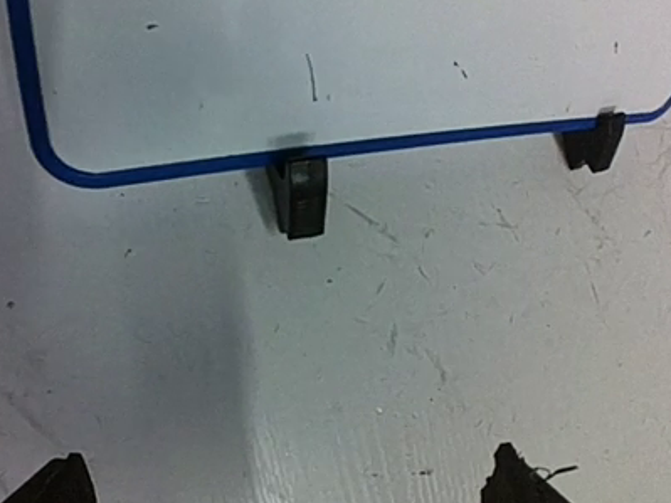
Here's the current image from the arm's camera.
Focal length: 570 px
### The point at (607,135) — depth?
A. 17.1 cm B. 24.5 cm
B.

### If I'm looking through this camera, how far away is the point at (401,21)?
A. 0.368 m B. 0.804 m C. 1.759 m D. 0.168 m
D.

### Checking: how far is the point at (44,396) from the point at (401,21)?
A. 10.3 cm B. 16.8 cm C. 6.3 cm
B.

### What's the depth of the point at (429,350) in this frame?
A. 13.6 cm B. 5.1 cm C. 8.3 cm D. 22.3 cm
D.

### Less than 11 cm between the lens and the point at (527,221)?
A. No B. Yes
A.

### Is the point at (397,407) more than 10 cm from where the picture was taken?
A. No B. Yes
B.

